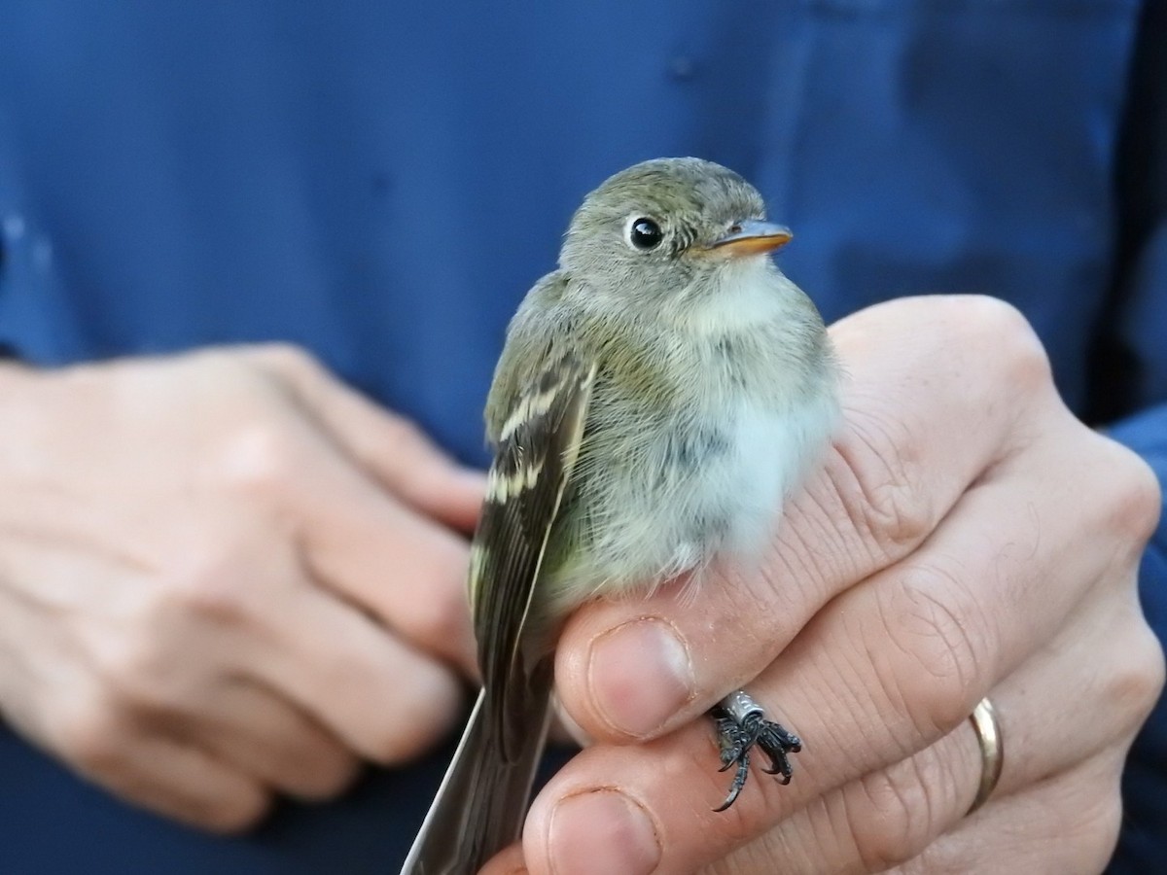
Depth reading at the gold ring located at (987, 751) (centimeters)? Just the number. Answer: 21.9
